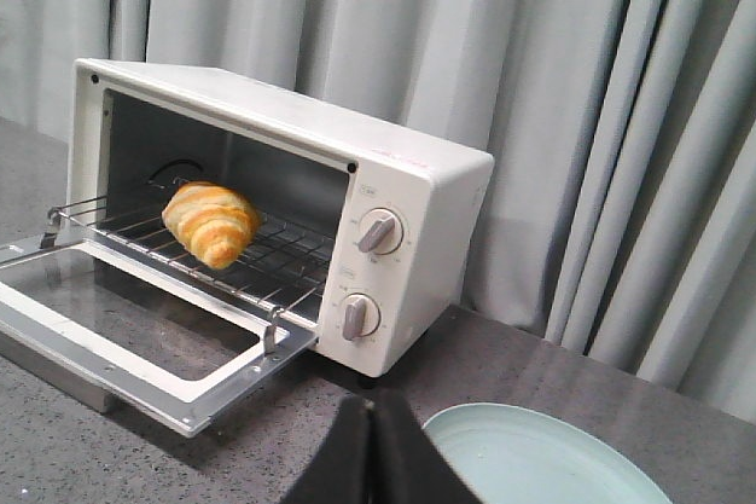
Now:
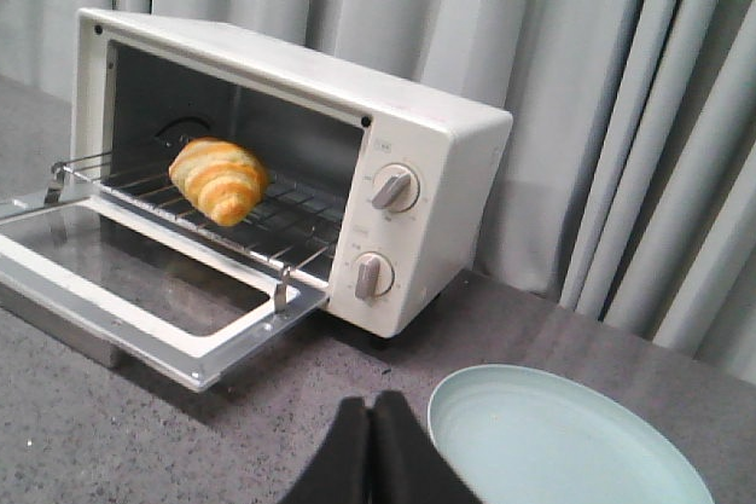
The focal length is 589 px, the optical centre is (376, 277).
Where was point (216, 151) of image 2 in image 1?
[208, 196]
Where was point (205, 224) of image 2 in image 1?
[198, 267]
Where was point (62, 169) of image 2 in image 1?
[58, 214]
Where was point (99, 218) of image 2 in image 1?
[93, 261]
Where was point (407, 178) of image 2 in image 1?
[391, 222]
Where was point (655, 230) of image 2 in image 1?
[635, 265]
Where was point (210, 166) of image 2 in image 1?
[202, 210]
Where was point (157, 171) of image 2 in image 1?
[151, 214]
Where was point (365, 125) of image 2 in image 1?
[351, 170]
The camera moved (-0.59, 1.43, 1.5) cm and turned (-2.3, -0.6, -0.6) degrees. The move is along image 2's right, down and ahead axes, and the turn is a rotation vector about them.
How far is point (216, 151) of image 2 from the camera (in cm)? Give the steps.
Match in image 1: (208, 196)
Lens distortion: small
With the camera's turn undone = (208, 196) rotated by (2.3, 0.6, 0.6) degrees = (215, 170)
Shift in y = 170 - 151 = 19 px
Pixels from centre = 170 - 277 = -107 px
Depth = (focal length * move down - pixels from centre * move ahead) / shift = (589 * 1.43 - (-107) * 1.5) / 19 = (842.27 - (-160.5)) / 19 = 1002.77 / 19 = 52.8 cm
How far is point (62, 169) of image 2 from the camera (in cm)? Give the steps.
Match in image 1: (58, 214)
Lens distortion: small
With the camera's turn undone = (58, 214) rotated by (2.3, 0.6, 0.6) degrees = (65, 187)
Shift in y = 187 - 169 = 18 px
Pixels from centre = 187 - 277 = -90 px
Depth = (focal length * move down - pixels from centre * move ahead) / shift = (589 * 1.43 - (-90) * 1.5) / 18 = (842.27 - (-135)) / 18 = 977.27 / 18 = 54.3 cm
